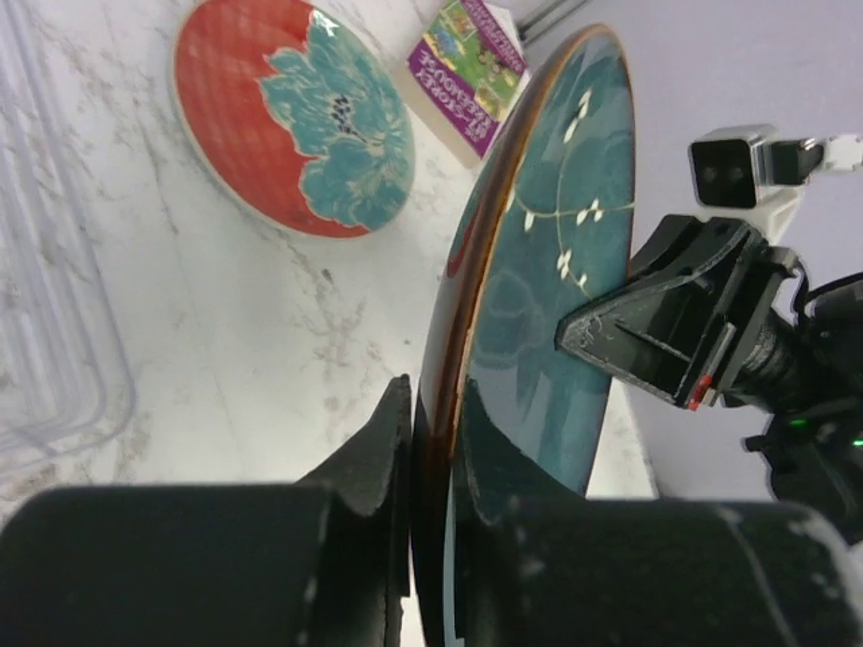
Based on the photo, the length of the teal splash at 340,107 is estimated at 17.3 centimetres.
